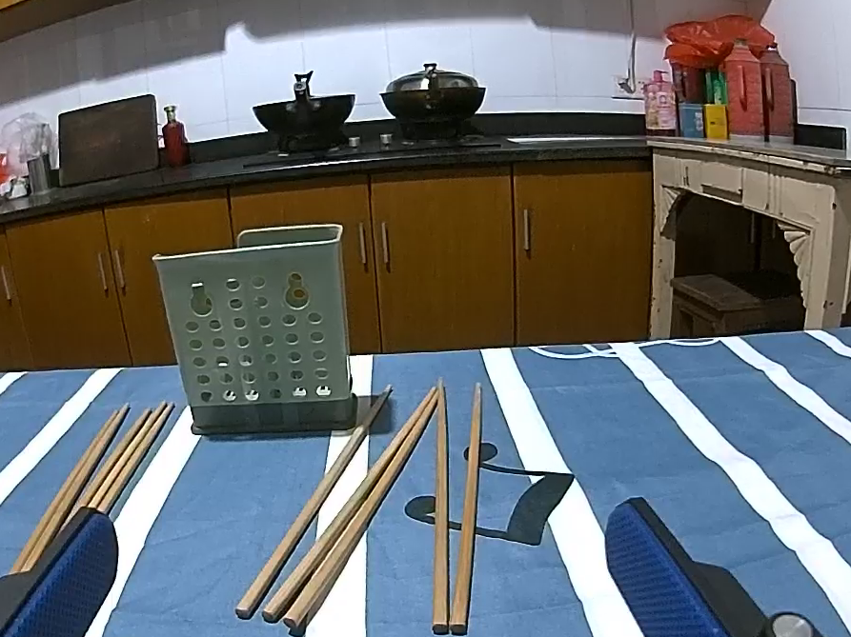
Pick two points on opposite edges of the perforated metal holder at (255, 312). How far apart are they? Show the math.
True size ≈ 13.0 cm
Opposite edges: (172, 338), (346, 325)
Apparent size = √((346 - 172)² + (338 - 325)²) = 174 px
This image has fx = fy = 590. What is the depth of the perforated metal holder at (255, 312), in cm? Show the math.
Distance = focal length × true size / apparent size = 590 × 13.0 / 174 = 44.1 cm
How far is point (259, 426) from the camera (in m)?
0.443
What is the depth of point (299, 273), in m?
0.396
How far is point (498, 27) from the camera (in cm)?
184.3
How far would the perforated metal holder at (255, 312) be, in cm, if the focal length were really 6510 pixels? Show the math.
Distance = focal length × true size / apparent size = 6510 × 13.0 / 174 = 486.4 cm
